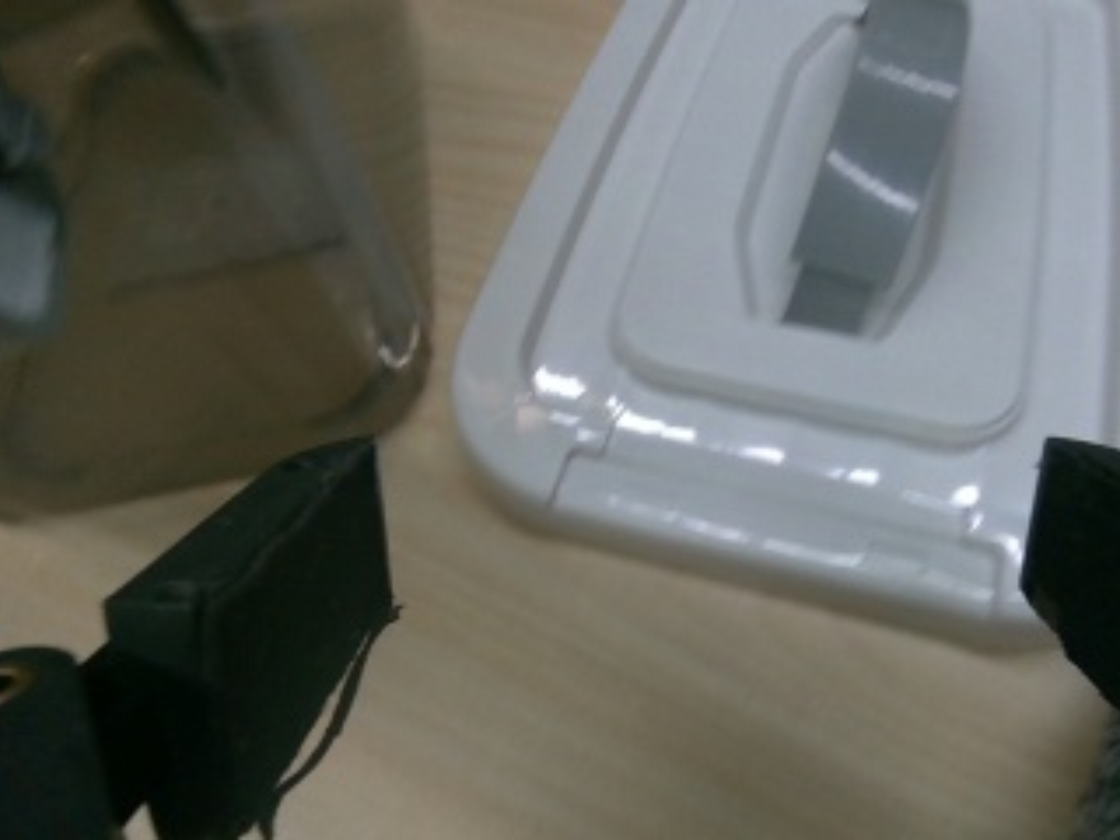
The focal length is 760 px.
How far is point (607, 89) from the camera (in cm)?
23.5
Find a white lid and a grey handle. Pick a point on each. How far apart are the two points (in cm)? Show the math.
White lid: pixel (845, 334), depth ≈ 18.4 cm
Grey handle: pixel (890, 141), depth ≈ 17.7 cm
Difference across the image ≈ 4.5 cm
Depth difference = 18.4 - 17.7 = 0.7 cm
Total distance = √(difference across the image² + depth difference²) = √(4.5² + 0.7²) = 4.6 cm
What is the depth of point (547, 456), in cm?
17.0
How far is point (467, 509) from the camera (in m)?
0.178
